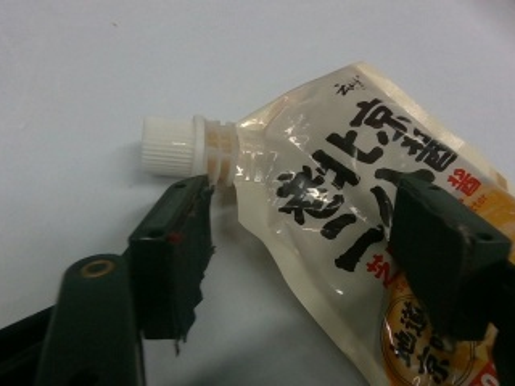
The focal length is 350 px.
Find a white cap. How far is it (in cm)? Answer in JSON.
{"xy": [174, 143], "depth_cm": 10.9}
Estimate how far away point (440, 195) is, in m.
0.080
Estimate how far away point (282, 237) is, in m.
0.102
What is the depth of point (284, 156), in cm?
11.2
